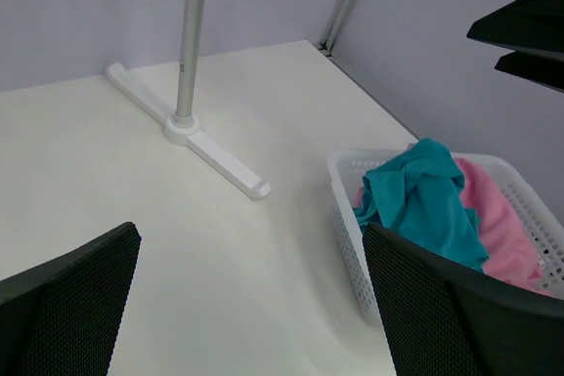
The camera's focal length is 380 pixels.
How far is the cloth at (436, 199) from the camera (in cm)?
48.1
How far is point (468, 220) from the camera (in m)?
0.464
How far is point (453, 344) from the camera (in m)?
0.086
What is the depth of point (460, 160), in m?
0.547
